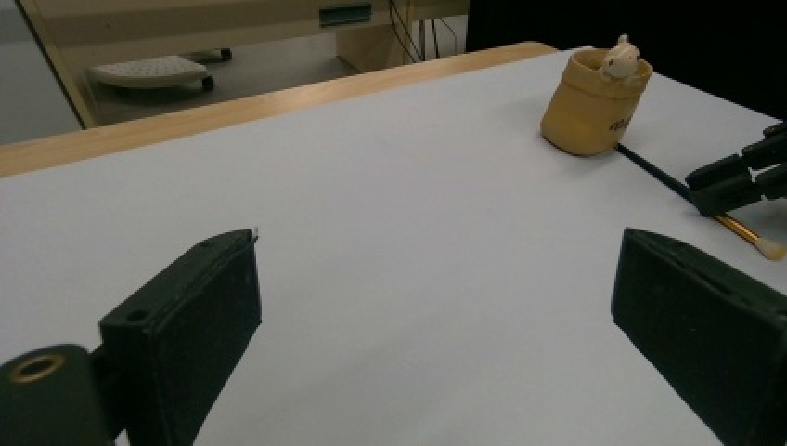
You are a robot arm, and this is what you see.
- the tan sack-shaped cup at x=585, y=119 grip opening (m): 0.070
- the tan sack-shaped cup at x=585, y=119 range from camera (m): 0.362
